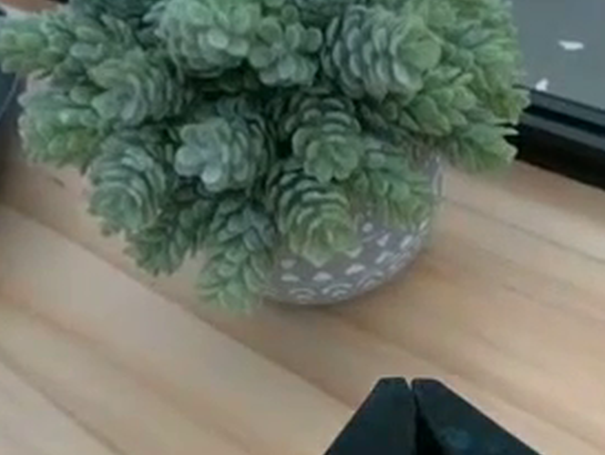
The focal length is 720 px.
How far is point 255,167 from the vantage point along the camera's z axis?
18.5 cm

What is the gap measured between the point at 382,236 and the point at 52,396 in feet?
0.439

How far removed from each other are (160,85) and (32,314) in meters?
0.146

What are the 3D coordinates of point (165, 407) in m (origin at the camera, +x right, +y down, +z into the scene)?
(-0.047, 0.063, 0.249)

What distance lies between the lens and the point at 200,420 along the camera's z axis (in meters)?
0.243

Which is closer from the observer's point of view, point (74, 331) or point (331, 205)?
point (331, 205)

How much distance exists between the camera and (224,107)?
196 millimetres

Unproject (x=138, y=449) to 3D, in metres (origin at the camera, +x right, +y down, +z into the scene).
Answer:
(-0.055, 0.075, 0.240)

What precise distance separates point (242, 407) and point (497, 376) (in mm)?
87

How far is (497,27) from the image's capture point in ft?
0.673

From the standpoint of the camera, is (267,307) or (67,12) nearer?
(67,12)

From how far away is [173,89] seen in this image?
0.187 meters

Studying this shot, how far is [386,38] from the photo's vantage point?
16.6 centimetres

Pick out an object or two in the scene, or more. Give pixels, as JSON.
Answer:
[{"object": "white pot", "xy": [357, 265]}]

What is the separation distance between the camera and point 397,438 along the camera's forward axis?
0.080 metres

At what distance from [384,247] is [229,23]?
0.094 meters

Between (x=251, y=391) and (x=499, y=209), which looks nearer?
(x=251, y=391)

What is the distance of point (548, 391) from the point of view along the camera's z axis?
224mm
